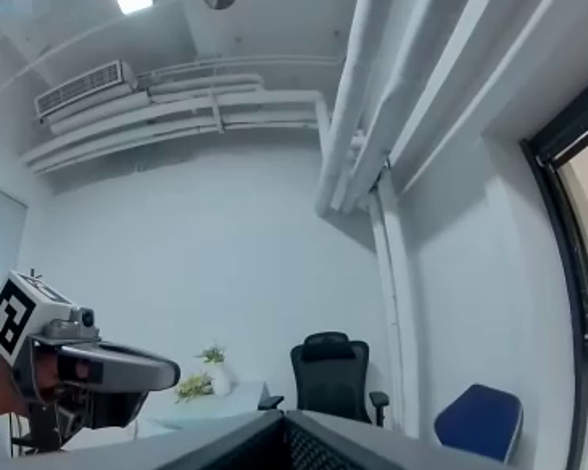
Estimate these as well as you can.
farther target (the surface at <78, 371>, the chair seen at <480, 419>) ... the chair seen at <480, 419>
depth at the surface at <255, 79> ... 1.84 meters
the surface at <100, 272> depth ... 1.62 meters
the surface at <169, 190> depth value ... 1.89 meters
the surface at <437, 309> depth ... 1.17 meters
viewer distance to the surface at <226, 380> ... 1.16 meters
